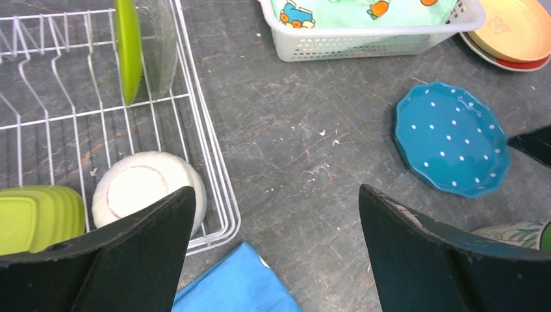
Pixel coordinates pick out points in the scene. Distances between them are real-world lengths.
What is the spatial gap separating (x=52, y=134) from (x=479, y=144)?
630 mm

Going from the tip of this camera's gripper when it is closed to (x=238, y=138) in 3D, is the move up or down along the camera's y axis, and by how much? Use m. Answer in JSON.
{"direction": "up", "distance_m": 0.045}

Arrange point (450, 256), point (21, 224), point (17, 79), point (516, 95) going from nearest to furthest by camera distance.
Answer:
point (450, 256)
point (21, 224)
point (17, 79)
point (516, 95)

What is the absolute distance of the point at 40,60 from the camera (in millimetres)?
394

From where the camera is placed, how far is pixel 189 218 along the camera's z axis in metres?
0.137

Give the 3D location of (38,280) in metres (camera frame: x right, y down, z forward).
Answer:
(-0.045, 0.023, 0.052)

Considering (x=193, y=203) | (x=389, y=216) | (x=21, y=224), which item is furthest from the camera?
(x=21, y=224)

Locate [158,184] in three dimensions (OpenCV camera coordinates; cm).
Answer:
(-11.8, 2.7, 27.3)

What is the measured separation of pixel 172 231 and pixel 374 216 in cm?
8.6

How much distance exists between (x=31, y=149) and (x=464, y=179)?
60.4 cm

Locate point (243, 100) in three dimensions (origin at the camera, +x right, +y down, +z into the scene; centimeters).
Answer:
(-5.5, -8.5, 42.4)

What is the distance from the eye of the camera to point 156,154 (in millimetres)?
307

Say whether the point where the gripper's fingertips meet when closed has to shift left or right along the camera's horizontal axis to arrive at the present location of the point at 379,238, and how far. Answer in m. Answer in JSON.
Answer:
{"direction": "right", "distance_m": 0.044}

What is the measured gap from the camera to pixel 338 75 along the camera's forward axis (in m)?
0.471

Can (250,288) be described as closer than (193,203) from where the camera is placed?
No

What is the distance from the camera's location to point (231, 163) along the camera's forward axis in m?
0.387

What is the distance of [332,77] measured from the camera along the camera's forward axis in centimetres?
46.7

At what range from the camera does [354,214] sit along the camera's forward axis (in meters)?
0.390

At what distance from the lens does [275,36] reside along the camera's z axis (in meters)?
0.404

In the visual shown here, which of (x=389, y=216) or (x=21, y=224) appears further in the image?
(x=21, y=224)

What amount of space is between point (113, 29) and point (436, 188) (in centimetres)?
54.2

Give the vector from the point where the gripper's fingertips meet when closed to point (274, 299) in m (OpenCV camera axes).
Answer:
(-0.004, 0.147, 0.175)

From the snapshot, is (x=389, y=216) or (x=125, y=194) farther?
(x=125, y=194)

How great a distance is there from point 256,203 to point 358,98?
0.241m

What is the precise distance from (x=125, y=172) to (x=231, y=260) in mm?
154

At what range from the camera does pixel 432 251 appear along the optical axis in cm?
7.7

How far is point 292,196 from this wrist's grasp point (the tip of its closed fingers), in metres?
0.239
